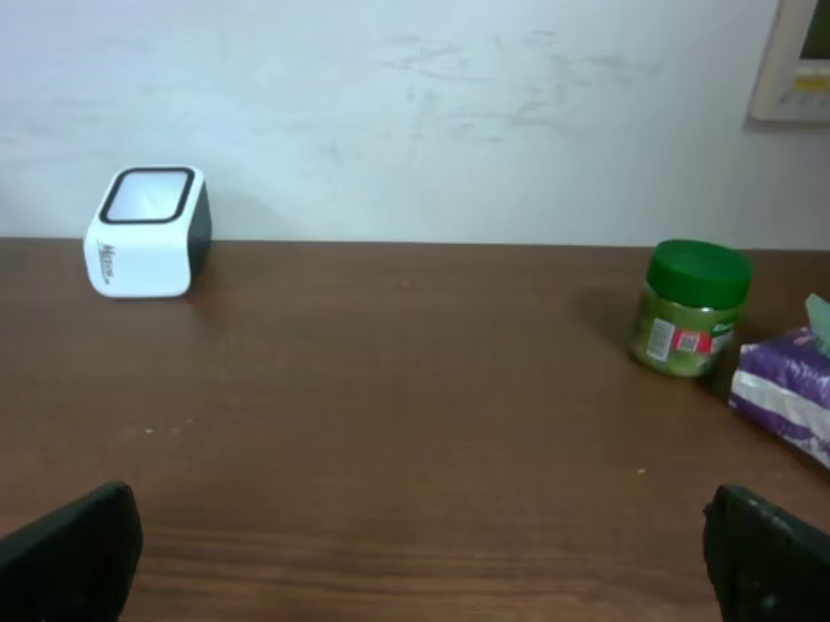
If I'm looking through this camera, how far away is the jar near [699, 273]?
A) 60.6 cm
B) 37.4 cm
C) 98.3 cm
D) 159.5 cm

B

